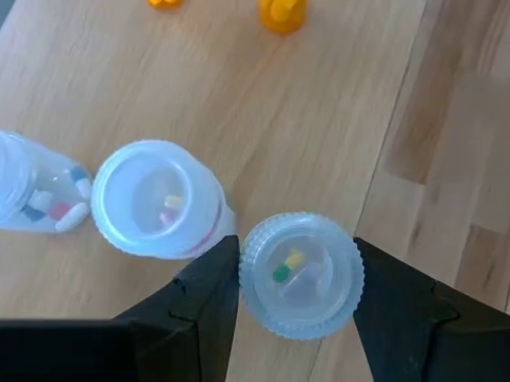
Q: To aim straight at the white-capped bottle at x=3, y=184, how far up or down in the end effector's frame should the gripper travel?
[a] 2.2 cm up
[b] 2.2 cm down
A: a
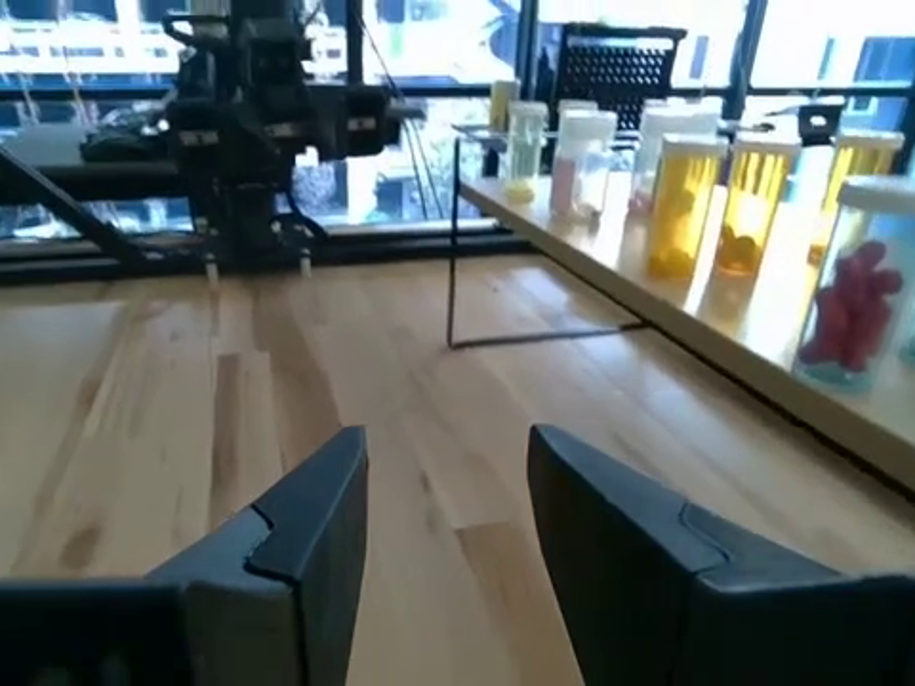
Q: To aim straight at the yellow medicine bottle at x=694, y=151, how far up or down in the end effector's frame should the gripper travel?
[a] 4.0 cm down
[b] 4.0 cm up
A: b
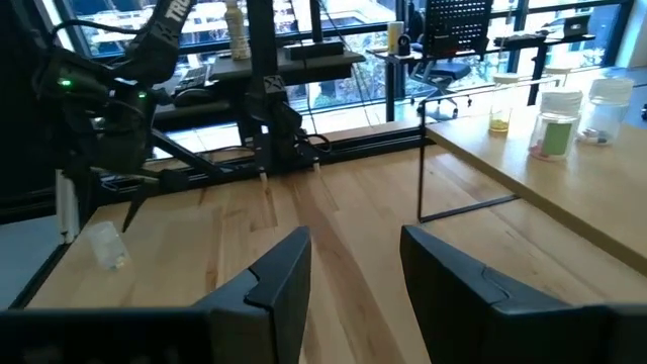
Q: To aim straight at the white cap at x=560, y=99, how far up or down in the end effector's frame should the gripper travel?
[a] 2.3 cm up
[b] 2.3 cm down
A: a
